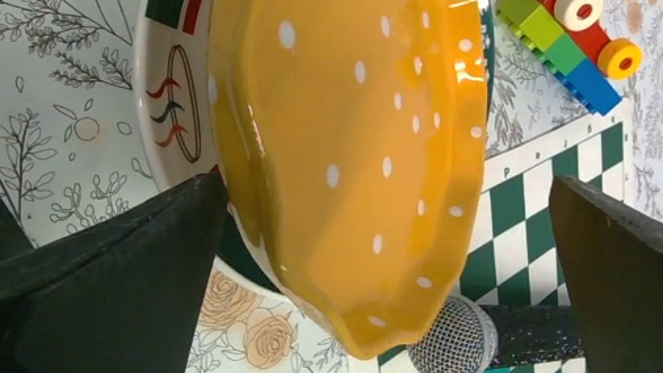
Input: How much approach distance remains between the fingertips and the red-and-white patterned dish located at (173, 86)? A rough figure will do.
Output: about 0.04 meters
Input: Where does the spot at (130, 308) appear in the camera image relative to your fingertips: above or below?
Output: below
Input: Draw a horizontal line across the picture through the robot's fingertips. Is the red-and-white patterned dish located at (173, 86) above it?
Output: yes
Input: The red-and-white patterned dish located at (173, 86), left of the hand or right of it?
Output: left
